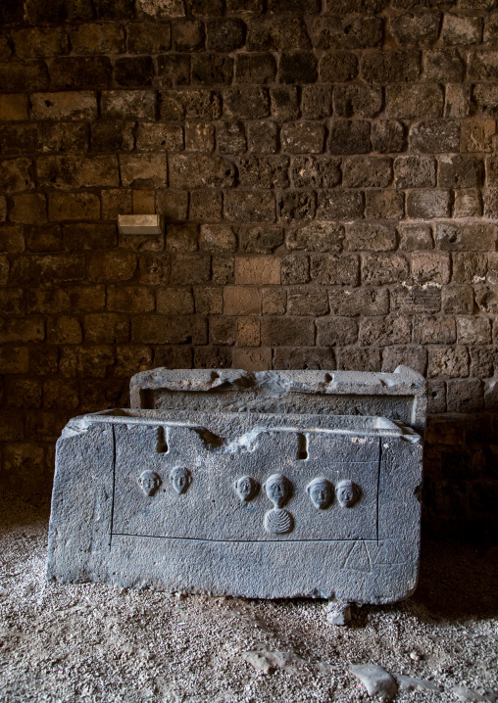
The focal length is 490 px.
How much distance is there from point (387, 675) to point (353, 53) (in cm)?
348

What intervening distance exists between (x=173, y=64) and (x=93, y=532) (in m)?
2.98

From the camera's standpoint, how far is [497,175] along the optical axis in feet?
10.5

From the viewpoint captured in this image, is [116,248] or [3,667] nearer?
[3,667]

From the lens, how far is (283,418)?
6.95ft

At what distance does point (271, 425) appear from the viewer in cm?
211

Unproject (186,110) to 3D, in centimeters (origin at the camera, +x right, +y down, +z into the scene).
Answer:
(-42, -164, 330)

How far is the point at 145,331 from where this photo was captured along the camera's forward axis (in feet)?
11.1

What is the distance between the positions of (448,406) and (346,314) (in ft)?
3.01

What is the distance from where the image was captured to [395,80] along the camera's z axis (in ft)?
10.6

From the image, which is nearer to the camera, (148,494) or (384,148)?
(148,494)

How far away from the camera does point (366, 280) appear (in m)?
3.29

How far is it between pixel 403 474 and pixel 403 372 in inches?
28.3

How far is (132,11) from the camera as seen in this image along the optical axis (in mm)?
3281

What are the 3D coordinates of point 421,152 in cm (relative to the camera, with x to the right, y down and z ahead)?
(115, -133, 323)

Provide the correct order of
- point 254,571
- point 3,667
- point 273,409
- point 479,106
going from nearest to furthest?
1. point 3,667
2. point 254,571
3. point 273,409
4. point 479,106

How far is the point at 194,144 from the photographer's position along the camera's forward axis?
10.9 feet

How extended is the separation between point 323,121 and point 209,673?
124 inches

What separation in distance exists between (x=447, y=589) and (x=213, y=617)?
127cm

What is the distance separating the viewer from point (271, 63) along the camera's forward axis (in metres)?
3.25

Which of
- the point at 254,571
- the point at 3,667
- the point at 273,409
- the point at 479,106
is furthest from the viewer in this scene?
the point at 479,106

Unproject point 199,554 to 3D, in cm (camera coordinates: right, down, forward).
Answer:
(-21, 88, 210)

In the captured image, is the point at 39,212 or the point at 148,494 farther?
the point at 39,212
